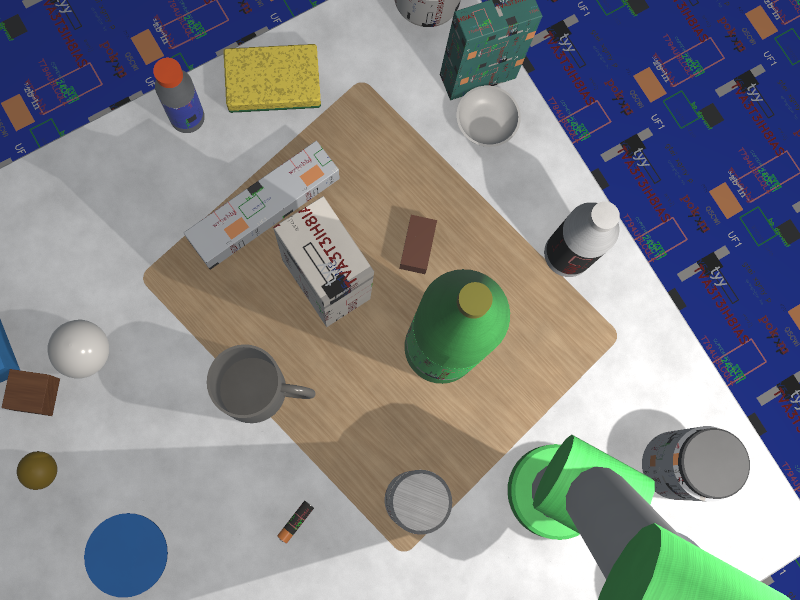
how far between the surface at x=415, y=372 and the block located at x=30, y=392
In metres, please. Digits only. 0.435
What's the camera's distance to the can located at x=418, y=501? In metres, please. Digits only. 1.006
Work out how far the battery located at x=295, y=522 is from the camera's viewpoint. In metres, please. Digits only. 1.100
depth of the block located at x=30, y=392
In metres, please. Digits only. 1.081
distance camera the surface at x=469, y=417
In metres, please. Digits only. 1.147
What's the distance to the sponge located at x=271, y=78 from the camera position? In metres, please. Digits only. 1.183
